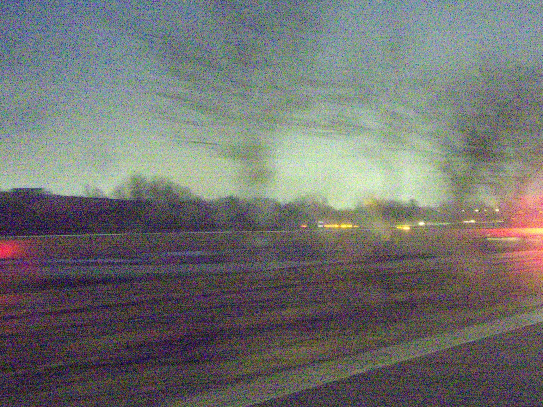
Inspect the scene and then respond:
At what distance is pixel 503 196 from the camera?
16.8 m

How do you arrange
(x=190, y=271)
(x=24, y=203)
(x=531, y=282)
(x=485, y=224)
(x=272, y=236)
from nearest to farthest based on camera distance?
(x=272, y=236) < (x=485, y=224) < (x=531, y=282) < (x=190, y=271) < (x=24, y=203)

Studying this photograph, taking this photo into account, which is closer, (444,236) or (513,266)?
(444,236)

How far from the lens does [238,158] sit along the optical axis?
872 centimetres

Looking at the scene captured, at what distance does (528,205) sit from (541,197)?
1.08 m

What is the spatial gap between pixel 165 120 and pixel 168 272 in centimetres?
1110

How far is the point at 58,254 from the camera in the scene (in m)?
3.16

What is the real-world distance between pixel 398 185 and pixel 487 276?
493 cm

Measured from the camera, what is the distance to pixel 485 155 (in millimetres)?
12635

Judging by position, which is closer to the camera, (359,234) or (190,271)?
(359,234)

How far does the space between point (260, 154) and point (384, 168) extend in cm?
571

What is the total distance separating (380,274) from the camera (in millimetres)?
4620

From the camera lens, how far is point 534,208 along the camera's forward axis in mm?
16434

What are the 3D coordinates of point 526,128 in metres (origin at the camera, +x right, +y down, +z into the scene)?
(9.69, -2.75, 12.59)

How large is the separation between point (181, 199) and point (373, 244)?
175 ft

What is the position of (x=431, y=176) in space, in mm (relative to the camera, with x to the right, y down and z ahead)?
(7888, -1273, 16621)

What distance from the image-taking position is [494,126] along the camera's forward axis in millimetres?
11123

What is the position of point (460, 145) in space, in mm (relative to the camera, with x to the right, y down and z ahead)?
(7604, -2262, 13477)

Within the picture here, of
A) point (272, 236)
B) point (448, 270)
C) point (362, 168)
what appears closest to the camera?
point (272, 236)

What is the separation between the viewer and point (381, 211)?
11.2 m

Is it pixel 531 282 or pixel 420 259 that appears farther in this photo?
pixel 531 282

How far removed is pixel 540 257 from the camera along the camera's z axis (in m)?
6.44

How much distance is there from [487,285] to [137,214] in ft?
209
